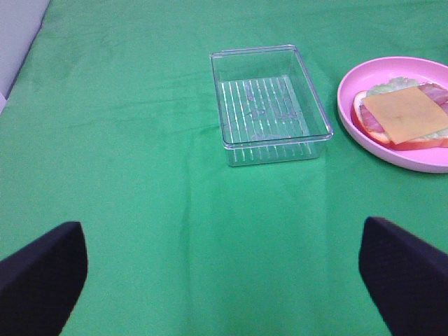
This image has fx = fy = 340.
The gap between the jaw tips and the yellow cheese slice seen at x=408, y=115 is about 16.5 inches.
